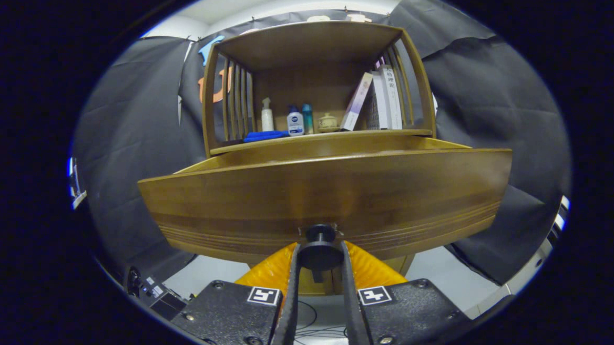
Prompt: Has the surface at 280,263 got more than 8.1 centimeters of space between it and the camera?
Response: yes

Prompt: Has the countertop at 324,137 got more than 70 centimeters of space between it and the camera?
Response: no

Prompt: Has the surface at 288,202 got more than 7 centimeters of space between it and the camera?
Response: yes

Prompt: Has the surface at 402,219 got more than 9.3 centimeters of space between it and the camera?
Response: yes

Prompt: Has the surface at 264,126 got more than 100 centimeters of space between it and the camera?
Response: no

